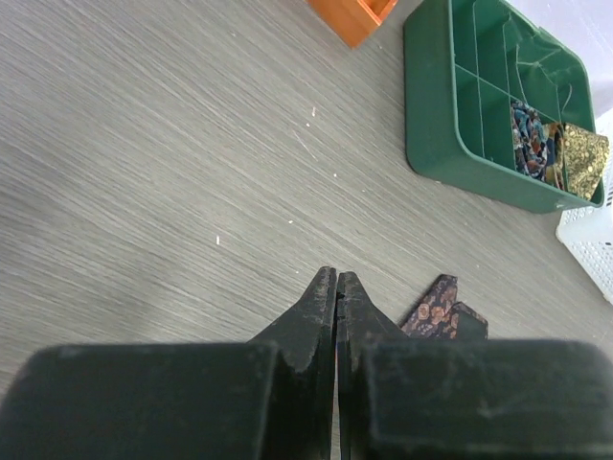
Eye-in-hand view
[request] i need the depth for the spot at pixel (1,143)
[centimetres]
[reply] It's 28.2 cm away.
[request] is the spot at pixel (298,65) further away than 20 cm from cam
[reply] yep
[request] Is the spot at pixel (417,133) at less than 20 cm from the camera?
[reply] nope
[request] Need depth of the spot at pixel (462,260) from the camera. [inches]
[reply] It's roughly 19.0 in from the lens.
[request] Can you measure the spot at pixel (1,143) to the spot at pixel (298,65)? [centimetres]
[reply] About 25.5 cm apart.
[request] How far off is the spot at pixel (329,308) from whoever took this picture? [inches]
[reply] It's about 4.1 in away.
